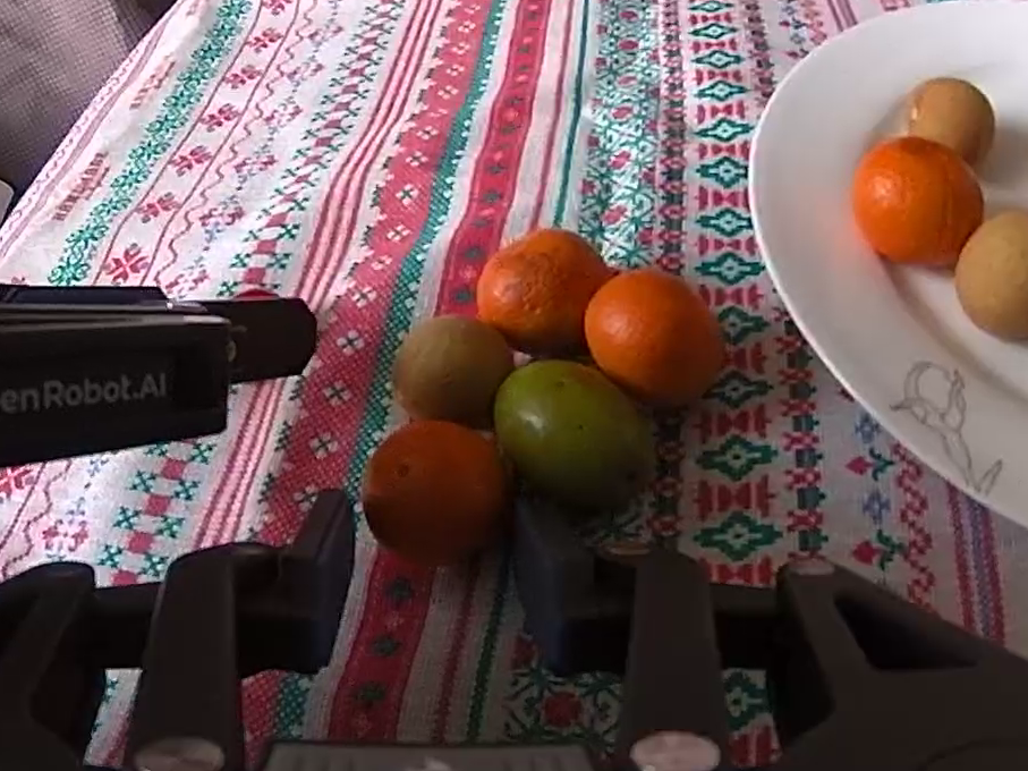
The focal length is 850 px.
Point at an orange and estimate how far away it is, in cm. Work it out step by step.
Pixel: (654, 335)
Opposite edges: (603, 286), (707, 389)
Size in the image = √((707 − 603)² + (389 − 286)²) = 146 px
True size ≈ 3.1 cm
Depth = focal length × true size ÷ size in the image = 850 × 3.1 ÷ 146 = 18.0 cm
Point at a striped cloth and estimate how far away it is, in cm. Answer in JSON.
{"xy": [377, 100], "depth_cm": 30.6}
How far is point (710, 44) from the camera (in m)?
0.26
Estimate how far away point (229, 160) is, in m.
0.31
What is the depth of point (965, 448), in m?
0.14
